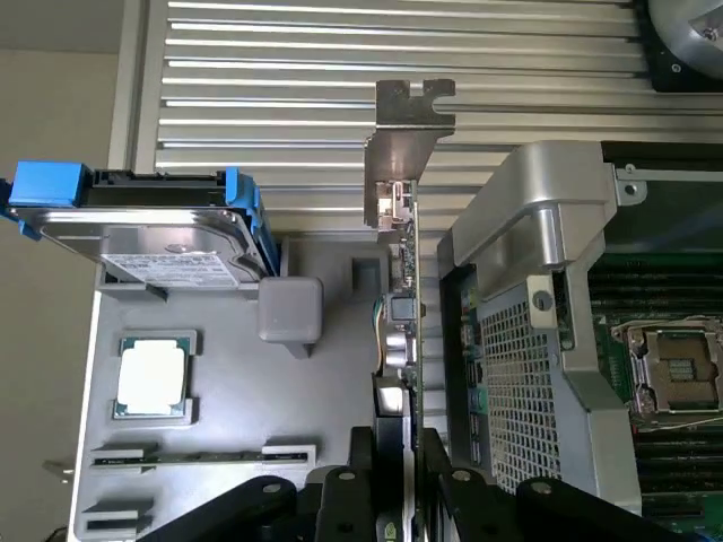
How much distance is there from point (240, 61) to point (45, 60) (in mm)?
1290

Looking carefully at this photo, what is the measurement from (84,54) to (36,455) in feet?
3.653

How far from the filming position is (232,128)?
37.4 cm

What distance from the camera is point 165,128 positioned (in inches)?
14.58

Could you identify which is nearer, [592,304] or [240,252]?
[240,252]

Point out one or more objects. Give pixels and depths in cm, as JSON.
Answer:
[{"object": "processor", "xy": [150, 376], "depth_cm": 30.0}, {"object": "grey parts tray", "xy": [318, 395], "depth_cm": 32.2}]

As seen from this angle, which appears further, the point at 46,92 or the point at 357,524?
the point at 46,92

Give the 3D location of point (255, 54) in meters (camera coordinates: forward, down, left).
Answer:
(0.395, -0.198, 0.094)

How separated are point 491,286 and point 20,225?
0.813 feet

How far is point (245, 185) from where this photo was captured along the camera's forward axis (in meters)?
0.196

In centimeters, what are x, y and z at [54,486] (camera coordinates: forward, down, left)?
(104.1, 49.7, 72.4)

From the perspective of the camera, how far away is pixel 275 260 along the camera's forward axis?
0.294m

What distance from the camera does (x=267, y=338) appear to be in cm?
19.5

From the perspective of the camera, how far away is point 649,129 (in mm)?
409

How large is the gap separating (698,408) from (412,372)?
1.028 ft

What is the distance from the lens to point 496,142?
0.391 meters

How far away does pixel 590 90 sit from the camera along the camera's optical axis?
41.5 cm

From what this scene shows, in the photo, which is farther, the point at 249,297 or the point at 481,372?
the point at 249,297
